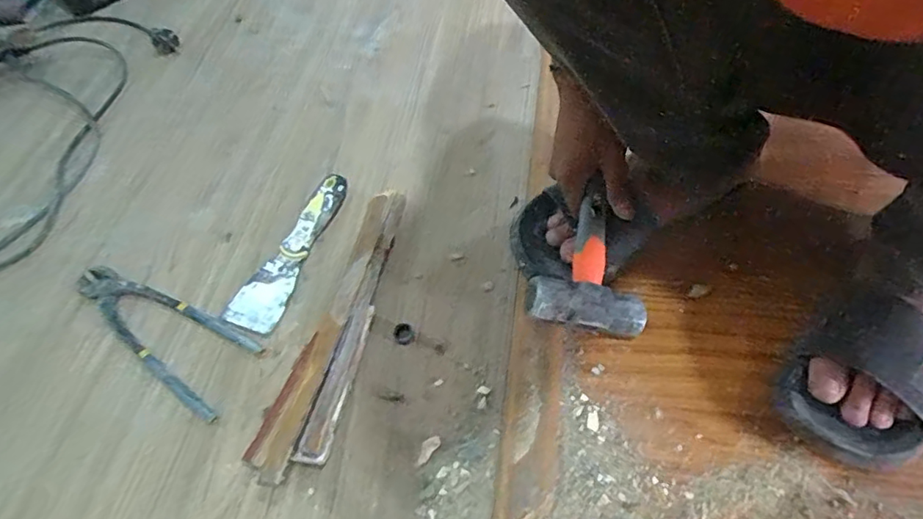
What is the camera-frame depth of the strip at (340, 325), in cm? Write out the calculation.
Opposite edges: (404, 196), (264, 483)
True size across the view ≈ 31.3 cm
Size in the image = sqrt((404 - 264)^2 + (483 - 196)^2) = 319 px
Focal length ≈ 560 px
Distance from the camera = focal length * true size / size in the image = 560 * 31.3 / 319 = 54.9 cm
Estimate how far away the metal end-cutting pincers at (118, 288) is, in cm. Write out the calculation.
Opposite edges: (86, 271), (214, 420)
True size across the view ≈ 19.5 cm
Size in the image = sqrt((214 - 86)^2 + (420 - 271)^2) = 196 px
Distance from the camera = focal length * true size / size in the image = 560 * 19.5 / 196 = 55.7 cm
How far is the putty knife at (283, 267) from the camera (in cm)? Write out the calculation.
Opposite edges: (348, 183), (235, 326)
True size across the view ≈ 19.7 cm
Size in the image = sqrt((348 - 235)^2 + (326 - 183)^2) = 182 px
Distance from the camera = focal length * true size / size in the image = 560 * 19.7 / 182 = 60.6 cm
